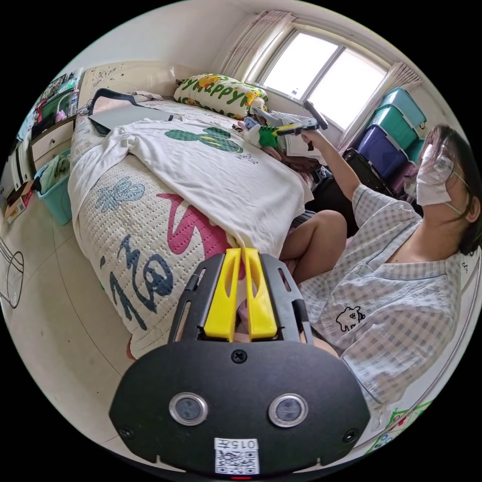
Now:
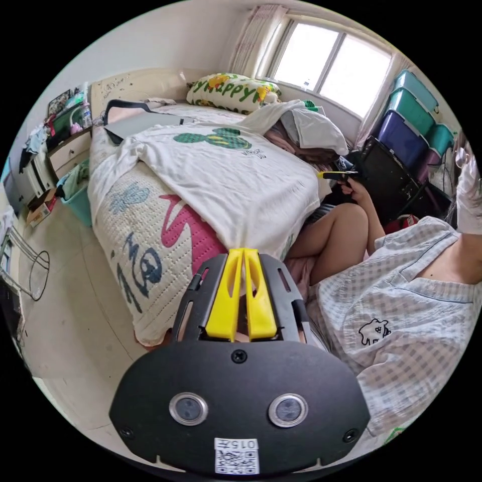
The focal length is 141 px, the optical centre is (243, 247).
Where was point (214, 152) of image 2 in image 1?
[209, 152]
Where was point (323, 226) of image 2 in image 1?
[305, 231]
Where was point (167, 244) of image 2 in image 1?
[176, 251]
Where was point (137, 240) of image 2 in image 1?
[136, 244]
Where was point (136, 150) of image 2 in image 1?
[127, 142]
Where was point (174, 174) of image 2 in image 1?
[172, 171]
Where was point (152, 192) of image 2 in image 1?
[148, 189]
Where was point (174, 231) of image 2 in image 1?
[183, 236]
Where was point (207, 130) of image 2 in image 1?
[197, 129]
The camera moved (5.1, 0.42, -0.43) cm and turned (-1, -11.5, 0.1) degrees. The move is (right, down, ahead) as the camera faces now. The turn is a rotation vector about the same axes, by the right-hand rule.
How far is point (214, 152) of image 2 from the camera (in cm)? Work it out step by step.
Same point in image 1: (209, 152)
Lens distortion: too large to triangulate
Depth by eye ≈ 30.8 cm
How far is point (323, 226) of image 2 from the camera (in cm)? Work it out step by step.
Same point in image 1: (305, 231)
Lens distortion: too large to triangulate
Depth by eye ≈ 45.7 cm
